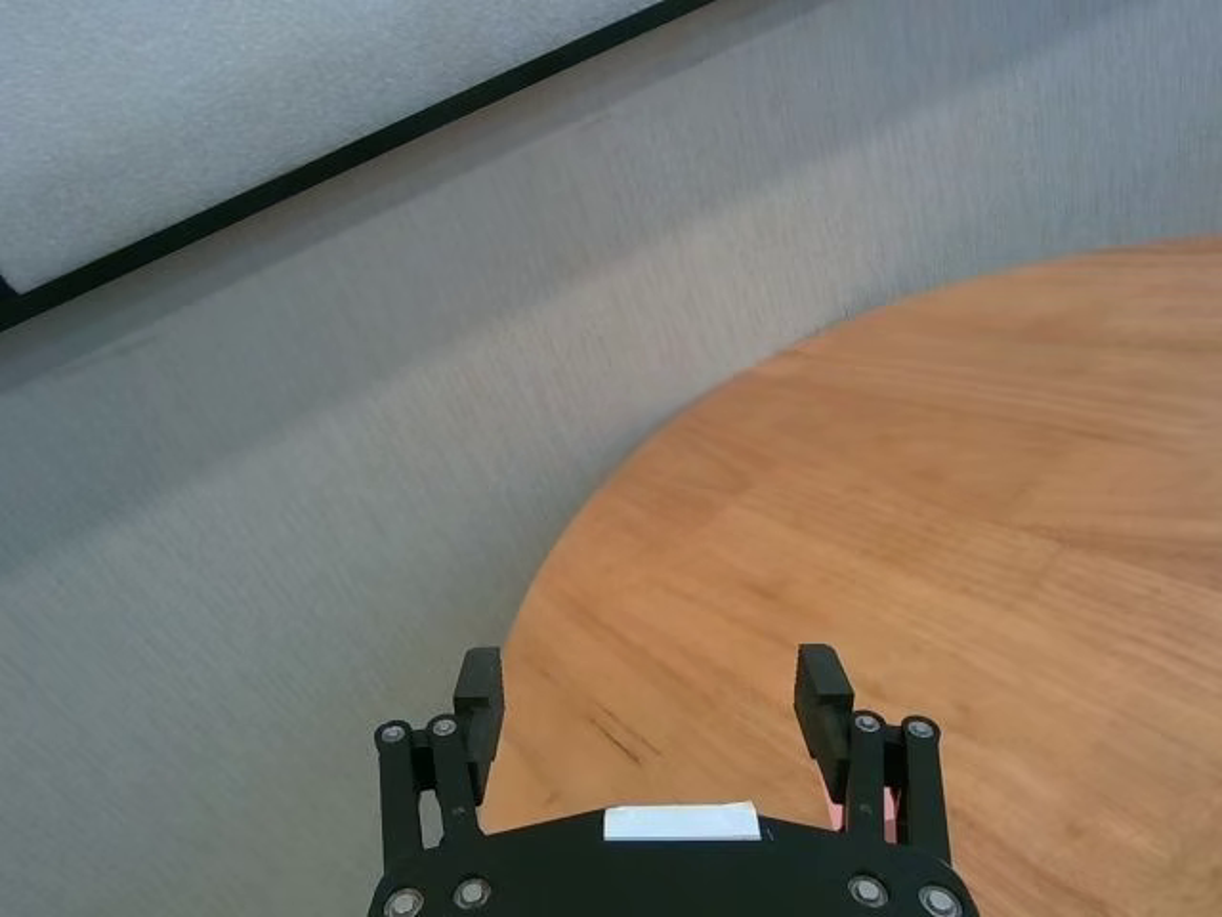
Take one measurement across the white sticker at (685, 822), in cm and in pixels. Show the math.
Actual span ≈ 2.2 cm
Endpoints: (603, 825), (758, 820)
Span in the image = √((758 − 603)² + (825 − 820)²) = 155 px
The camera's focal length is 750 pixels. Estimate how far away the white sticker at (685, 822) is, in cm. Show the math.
Depth = focal length × actual span ÷ span in the image = 750 × 2.2 ÷ 155 = 10.6 cm
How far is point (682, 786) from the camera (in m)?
0.30
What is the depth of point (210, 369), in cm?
43.8
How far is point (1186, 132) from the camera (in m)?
0.63
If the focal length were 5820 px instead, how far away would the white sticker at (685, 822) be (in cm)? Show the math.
Depth = focal length × actual span ÷ span in the image = 5820 × 2.2 ÷ 155 = 82.6 cm
